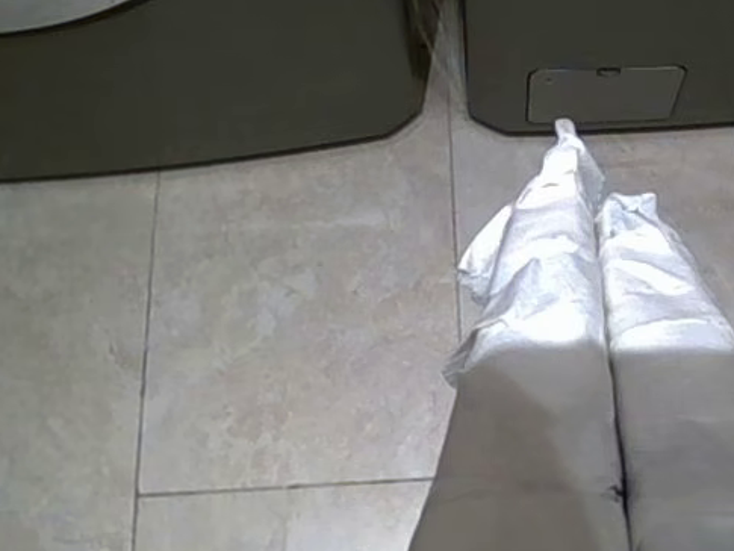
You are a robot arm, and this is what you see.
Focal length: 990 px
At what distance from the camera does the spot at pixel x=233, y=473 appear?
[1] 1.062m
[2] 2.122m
[1]

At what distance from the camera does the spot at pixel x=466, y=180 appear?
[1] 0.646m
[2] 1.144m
[2]

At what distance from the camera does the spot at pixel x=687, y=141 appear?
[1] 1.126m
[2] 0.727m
[1]

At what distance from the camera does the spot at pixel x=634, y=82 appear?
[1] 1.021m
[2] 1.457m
[1]

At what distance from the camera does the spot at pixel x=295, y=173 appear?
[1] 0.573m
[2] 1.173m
[2]

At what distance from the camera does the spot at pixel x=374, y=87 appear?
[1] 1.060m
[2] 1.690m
[1]

